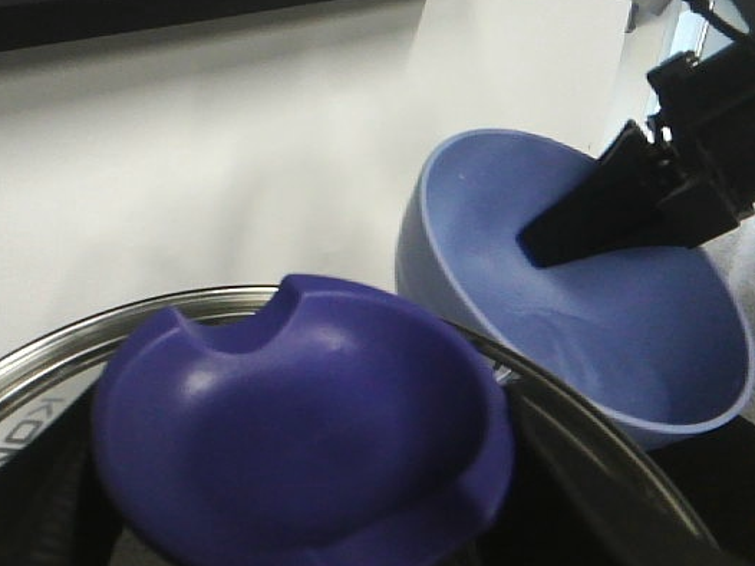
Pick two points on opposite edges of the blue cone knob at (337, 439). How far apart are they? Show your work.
Real size ~ 5.9 cm
Edges: (94, 424), (511, 450)
Size in the image = sqrt((511 - 94)**2 + (450 - 424)**2) = 418 px
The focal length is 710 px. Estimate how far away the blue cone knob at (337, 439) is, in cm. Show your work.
Depth = focal length * real size / size in the image = 710 * 5.9 / 418 = 10.0 cm
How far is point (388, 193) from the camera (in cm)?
57.5
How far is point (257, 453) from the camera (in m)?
0.103
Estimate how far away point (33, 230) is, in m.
0.356
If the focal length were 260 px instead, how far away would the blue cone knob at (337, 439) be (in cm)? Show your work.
Depth = focal length * real size / size in the image = 260 * 5.9 / 418 = 3.7 cm
